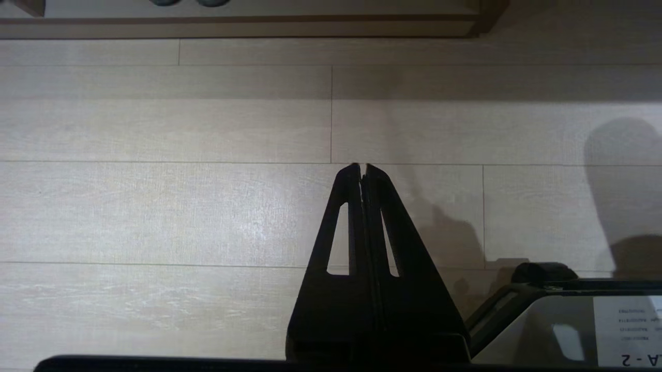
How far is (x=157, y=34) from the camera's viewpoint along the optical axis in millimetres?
653

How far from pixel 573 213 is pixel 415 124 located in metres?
0.334

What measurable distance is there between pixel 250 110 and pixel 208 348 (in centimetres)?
45.5

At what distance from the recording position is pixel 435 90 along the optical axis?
64.7cm

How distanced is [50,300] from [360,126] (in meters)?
0.683

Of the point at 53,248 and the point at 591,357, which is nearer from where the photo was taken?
the point at 591,357

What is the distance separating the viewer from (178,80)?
66.7 centimetres

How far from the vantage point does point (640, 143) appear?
0.624 meters

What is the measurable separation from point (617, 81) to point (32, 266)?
46.17 inches

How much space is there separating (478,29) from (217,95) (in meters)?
0.511

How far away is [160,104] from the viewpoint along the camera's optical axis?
0.664 metres

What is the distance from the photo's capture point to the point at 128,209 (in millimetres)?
649

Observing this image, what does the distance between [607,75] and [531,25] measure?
170 mm

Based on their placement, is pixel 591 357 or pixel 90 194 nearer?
pixel 591 357

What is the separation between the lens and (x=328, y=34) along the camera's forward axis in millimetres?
650

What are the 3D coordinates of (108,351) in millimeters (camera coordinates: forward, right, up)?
(623, -419, -305)

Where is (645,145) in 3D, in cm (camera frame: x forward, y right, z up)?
(62.4, 58.1, 7.9)

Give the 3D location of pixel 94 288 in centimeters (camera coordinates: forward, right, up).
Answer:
(63.8, -45.4, -19.1)

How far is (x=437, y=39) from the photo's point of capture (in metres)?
0.654

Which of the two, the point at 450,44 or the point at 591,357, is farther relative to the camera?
the point at 450,44

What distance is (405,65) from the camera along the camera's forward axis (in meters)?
0.652
